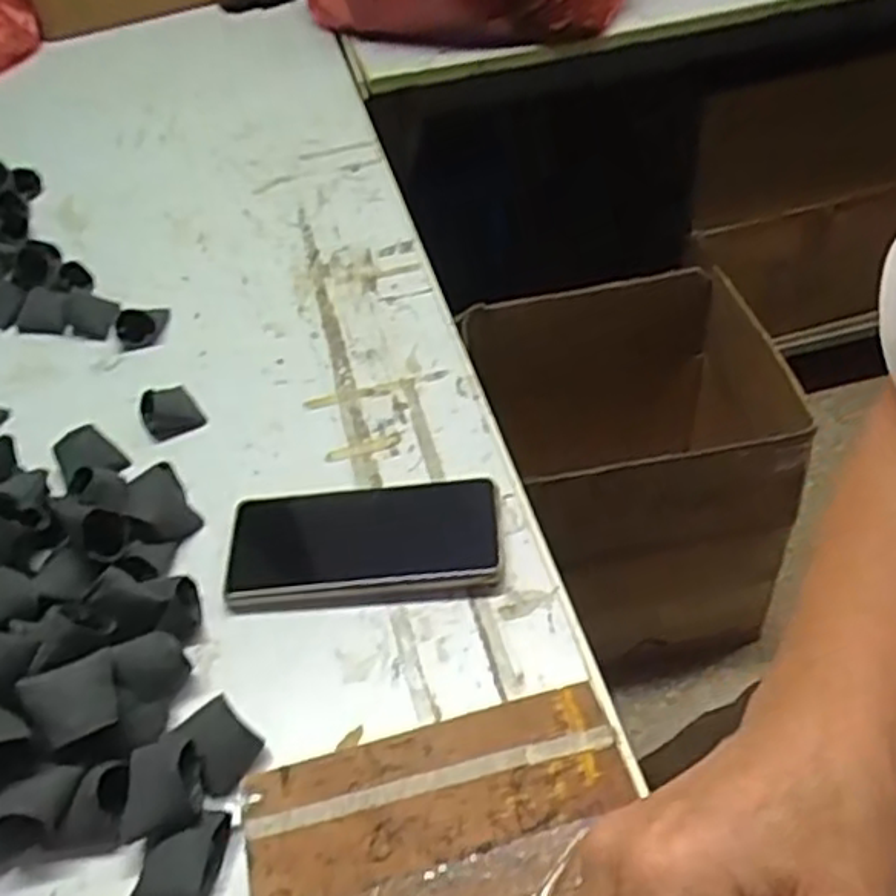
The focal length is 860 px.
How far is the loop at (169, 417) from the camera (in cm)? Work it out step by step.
Edges: (142, 421), (196, 401)
Real size parallel to the image plane: about 4.0 cm
Size in pixels = sqrt((196 - 142)^2 + (421 - 401)^2) = 58 px
Distance = focal length * real size / size in pixels = 860 * 4.0 / 58 = 59.3 cm
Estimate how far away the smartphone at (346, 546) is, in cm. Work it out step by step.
Edges: (227, 558), (500, 533)
Real size parallel to the image plane: about 16.4 cm
Size in pixels = sqrt((500 - 227)^2 + (558 - 533)^2) = 274 px
Distance = focal length * real size / size in pixels = 860 * 16.4 / 274 = 51.5 cm
